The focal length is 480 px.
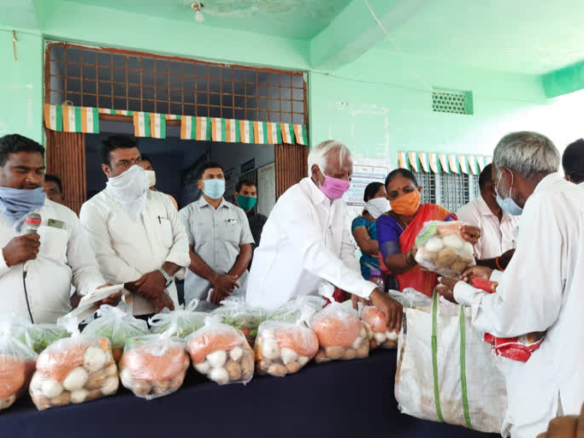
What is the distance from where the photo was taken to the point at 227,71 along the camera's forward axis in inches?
240

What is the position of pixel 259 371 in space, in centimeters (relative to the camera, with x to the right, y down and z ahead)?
(-11, 53, 167)

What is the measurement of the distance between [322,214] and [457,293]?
97 centimetres

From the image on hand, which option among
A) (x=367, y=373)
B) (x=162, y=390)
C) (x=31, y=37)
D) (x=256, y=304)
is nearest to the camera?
(x=162, y=390)

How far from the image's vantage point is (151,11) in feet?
15.6

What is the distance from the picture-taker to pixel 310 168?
97.9 inches

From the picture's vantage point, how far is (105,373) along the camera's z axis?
4.65 feet

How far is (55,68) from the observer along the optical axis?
5.18 m

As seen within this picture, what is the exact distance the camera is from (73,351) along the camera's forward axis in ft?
4.47

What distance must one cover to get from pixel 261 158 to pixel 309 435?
4955 millimetres

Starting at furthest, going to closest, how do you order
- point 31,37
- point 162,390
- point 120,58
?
point 120,58
point 31,37
point 162,390

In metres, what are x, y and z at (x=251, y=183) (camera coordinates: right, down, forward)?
(-0.40, -0.36, 4.81)

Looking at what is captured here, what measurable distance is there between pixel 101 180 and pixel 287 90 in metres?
8.15

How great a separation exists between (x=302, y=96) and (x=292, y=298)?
3718 millimetres

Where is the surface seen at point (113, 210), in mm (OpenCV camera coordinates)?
(-1018, -51, 2724)

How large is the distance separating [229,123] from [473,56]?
3428 mm

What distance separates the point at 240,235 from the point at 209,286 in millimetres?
539

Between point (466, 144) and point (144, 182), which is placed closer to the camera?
point (144, 182)

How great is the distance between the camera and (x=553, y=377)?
1395 mm

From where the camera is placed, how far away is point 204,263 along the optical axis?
12.8ft

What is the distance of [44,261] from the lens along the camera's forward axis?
6.90 ft

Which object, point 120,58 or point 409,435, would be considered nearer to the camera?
point 409,435

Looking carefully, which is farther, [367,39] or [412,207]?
[367,39]
